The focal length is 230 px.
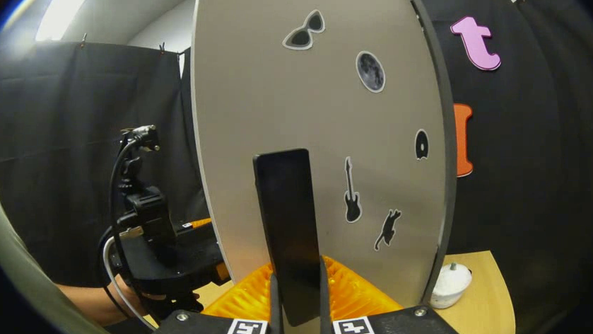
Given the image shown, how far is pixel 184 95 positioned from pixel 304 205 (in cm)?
64.5

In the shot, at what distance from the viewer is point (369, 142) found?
141mm

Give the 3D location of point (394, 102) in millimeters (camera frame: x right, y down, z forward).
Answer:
(70, -52, 145)

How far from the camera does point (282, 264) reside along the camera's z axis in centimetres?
10.2

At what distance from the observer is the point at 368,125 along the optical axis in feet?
0.457

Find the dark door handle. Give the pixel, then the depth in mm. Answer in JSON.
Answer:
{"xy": [288, 222], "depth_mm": 101}

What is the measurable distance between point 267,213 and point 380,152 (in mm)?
92

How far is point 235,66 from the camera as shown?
9.7 centimetres

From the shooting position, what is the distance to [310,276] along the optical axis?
0.106m

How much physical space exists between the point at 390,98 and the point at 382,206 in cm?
8.8

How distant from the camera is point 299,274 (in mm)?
104

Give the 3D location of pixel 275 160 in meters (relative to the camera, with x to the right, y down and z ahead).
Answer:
(-0.009, -0.003, 0.096)

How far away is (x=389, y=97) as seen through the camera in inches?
5.63

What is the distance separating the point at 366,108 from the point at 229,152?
0.298 ft

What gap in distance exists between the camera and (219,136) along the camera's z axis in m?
0.099
